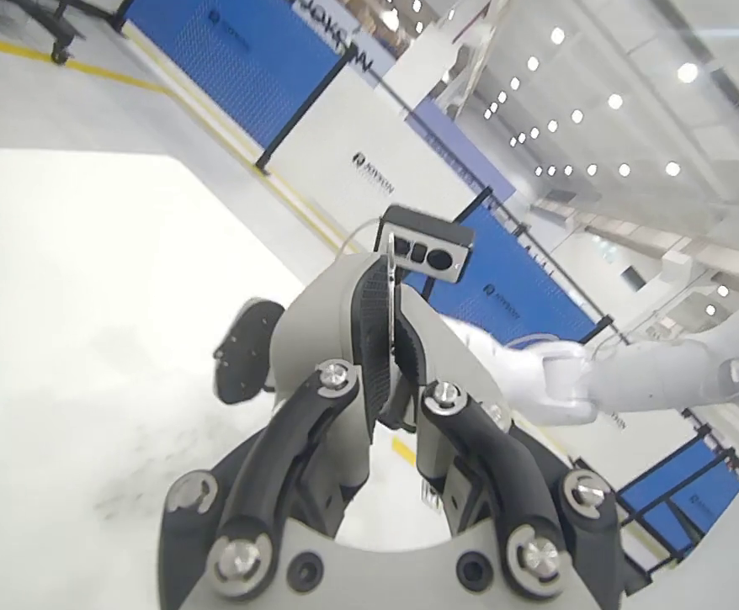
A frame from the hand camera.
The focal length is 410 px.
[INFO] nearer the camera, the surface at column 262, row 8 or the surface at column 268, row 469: surface at column 268, row 469
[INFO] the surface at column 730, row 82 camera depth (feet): 13.7
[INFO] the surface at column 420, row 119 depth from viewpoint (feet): 9.6
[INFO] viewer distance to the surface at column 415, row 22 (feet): 20.5
